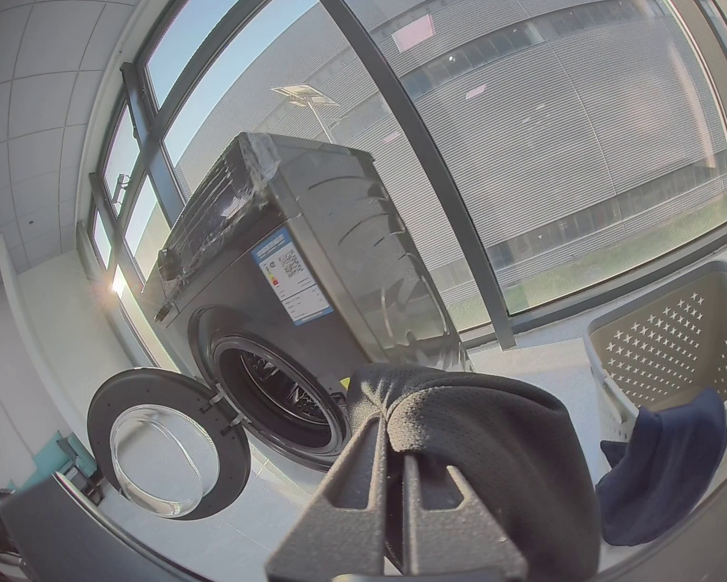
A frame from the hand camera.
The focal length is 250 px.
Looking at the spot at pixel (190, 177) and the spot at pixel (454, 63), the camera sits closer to the spot at pixel (454, 63).
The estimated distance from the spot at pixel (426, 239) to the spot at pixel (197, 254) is 83 centimeters.
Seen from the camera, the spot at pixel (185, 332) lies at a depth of 49 centimeters.
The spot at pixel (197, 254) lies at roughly 33 centimeters from the camera.
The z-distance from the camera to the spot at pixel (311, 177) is 32 centimeters.
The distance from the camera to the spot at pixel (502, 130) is 72 centimeters.
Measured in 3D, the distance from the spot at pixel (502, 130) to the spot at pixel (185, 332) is 116 centimeters.
